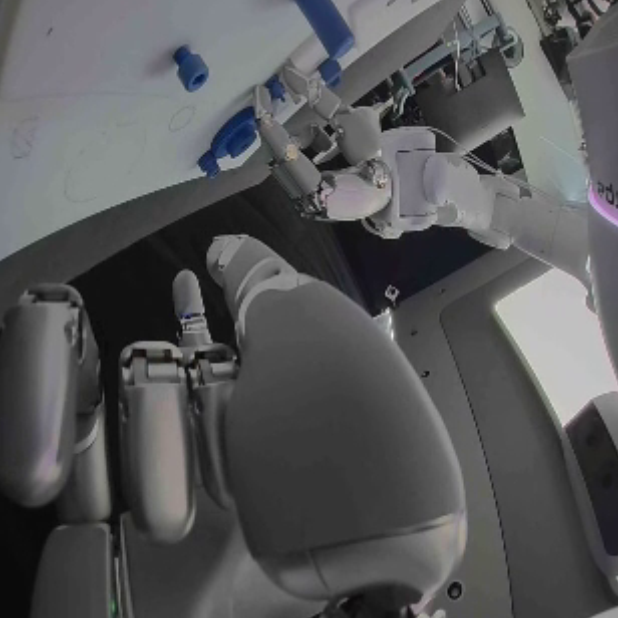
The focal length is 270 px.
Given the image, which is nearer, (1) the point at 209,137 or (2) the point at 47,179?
(2) the point at 47,179

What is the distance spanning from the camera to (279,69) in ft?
0.69

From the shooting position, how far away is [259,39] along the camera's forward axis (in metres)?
0.14

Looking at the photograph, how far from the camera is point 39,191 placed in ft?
0.30

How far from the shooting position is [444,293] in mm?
3346

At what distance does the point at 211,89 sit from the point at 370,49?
0.944ft

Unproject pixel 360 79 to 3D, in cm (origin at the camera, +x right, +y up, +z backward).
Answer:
(11.2, 35.2, -45.4)

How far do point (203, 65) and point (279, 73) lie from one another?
0.508 feet

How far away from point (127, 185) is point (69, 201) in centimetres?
5.9

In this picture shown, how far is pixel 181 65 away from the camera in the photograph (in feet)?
0.30

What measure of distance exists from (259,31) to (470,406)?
2981mm

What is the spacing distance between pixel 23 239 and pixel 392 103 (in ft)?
5.48

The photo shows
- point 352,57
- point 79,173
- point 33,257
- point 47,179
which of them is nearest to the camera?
point 47,179

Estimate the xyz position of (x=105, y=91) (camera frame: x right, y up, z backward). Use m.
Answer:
(-0.078, 0.073, -0.075)

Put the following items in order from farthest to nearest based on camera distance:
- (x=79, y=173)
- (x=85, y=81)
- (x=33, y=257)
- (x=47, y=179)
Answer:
1. (x=33, y=257)
2. (x=79, y=173)
3. (x=47, y=179)
4. (x=85, y=81)

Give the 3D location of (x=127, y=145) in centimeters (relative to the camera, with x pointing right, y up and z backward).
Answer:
(-11.3, 8.7, -13.5)

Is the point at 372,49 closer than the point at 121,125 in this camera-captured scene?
No

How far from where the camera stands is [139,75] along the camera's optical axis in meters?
0.08

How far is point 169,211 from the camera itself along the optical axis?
13.78 inches

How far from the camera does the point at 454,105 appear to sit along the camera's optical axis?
3.994 feet

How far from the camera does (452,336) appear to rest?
301.2cm

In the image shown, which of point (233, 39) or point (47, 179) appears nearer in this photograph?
point (47, 179)
